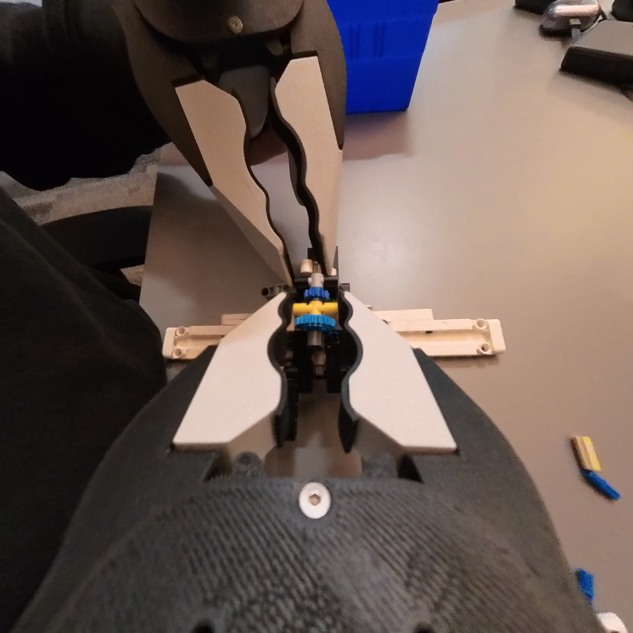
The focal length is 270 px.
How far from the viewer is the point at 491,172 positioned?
25.1cm

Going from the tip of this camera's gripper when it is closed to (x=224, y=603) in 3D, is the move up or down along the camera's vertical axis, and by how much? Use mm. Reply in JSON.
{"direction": "down", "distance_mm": 56}

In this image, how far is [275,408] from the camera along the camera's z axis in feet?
0.234

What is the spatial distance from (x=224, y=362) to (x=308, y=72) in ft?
0.451

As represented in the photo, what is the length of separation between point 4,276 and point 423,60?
19.12 inches

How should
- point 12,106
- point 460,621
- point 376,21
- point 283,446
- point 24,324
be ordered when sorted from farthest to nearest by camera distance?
point 376,21, point 12,106, point 283,446, point 24,324, point 460,621

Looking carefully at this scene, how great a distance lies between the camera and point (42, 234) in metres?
0.152

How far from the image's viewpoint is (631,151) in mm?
245

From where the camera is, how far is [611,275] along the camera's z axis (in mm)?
194

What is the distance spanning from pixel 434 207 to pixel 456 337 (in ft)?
0.412

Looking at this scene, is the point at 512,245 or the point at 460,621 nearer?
the point at 460,621

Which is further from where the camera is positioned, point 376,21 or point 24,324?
point 376,21

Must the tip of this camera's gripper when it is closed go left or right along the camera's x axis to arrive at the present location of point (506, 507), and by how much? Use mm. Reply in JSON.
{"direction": "right", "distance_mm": 38}

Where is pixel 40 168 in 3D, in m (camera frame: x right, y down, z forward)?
(-0.253, -0.135, 0.243)

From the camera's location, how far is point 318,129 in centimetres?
13.1

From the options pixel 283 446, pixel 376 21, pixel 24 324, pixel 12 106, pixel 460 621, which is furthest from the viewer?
pixel 376 21

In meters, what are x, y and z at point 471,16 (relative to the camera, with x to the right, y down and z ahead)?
(0.228, -0.442, 0.391)

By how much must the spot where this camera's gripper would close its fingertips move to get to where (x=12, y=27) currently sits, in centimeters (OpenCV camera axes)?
(-19.8, -17.4, 2.0)

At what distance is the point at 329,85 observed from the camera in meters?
0.128

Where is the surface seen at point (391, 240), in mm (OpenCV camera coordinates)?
(64, -65, 228)

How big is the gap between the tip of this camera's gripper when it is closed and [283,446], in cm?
9.8

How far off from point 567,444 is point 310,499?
180 millimetres

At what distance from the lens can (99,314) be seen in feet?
0.524

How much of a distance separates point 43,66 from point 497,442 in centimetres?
32.3

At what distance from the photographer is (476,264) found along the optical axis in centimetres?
20.9

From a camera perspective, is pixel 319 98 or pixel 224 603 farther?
pixel 319 98

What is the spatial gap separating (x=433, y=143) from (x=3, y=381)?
36.6 centimetres
